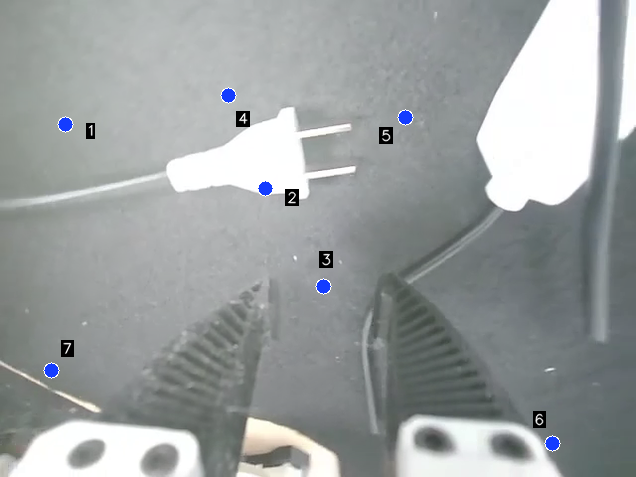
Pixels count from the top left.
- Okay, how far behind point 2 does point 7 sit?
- Point 7 is 2.4 inches farther back.
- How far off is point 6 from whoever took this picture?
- That's 7.8 inches.
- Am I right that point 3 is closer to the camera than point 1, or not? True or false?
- False.
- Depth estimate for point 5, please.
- Somewhere near 5.0 inches.
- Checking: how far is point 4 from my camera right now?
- That's 5.0 inches.
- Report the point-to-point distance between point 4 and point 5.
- My estimate is 2.0 inches.
